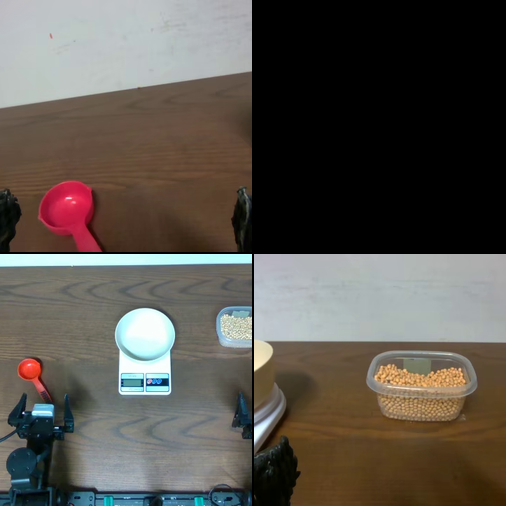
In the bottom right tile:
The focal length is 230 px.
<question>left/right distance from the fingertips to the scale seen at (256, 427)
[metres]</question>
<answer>Left: 0.199 m</answer>
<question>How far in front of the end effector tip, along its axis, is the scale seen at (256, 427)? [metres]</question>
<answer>0.177 m</answer>
